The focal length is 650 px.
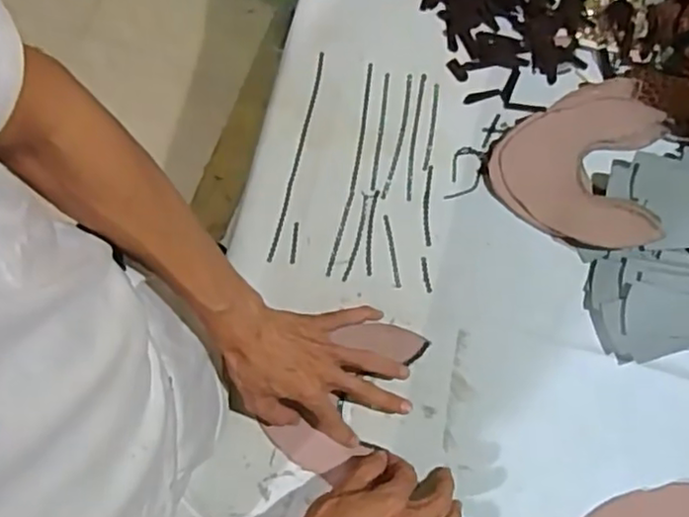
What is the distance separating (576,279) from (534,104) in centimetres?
19.8

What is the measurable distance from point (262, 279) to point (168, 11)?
1.216 meters

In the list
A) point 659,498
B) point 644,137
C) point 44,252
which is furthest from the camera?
point 644,137

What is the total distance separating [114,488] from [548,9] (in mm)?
651

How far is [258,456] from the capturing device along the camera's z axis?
2.097 ft

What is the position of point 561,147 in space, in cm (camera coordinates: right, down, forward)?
(23.4, -11.9, 69.2)

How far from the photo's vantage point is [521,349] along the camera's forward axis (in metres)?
0.660

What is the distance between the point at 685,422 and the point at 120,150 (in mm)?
586

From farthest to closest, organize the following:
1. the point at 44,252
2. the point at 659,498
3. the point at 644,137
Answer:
1. the point at 644,137
2. the point at 659,498
3. the point at 44,252

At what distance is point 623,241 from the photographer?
659mm

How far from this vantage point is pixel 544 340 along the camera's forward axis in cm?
66.2

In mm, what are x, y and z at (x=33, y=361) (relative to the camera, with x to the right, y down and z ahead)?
(-143, 47, 300)

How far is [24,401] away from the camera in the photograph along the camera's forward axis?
290 mm

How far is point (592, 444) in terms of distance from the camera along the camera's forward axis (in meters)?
0.643

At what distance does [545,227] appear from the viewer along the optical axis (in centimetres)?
68.1

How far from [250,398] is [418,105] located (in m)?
0.361

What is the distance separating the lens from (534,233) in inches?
26.85

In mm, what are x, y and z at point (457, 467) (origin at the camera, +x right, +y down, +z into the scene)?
(112, 207, 640)

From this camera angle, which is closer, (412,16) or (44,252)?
(44,252)

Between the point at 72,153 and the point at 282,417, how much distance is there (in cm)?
32.5

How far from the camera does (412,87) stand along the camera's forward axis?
0.712 m

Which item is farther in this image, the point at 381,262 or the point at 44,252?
the point at 381,262
